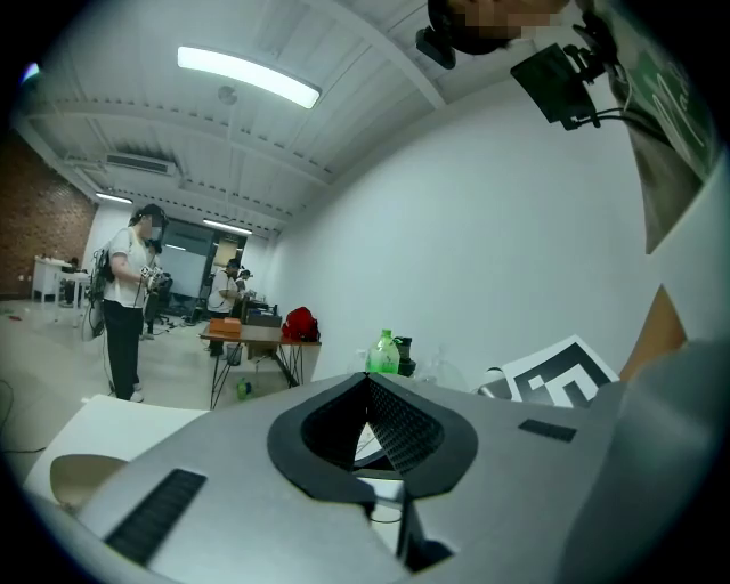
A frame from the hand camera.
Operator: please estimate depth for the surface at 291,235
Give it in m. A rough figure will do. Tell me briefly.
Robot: The scene depth at the surface at 291,235 is 3.1 m.
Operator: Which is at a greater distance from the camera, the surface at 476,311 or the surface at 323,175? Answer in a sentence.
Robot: Of the pair the surface at 476,311 and the surface at 323,175, the one farther out is the surface at 323,175.
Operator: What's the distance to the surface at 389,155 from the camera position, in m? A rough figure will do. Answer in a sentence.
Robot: The surface at 389,155 has a depth from the camera of 1.3 m.
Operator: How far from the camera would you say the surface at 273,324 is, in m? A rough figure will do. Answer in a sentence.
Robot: From the look of it, the surface at 273,324 is 2.5 m from the camera.
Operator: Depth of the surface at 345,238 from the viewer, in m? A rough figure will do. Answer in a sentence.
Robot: The camera is separated from the surface at 345,238 by 1.6 m.
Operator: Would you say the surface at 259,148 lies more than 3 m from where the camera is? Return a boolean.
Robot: False
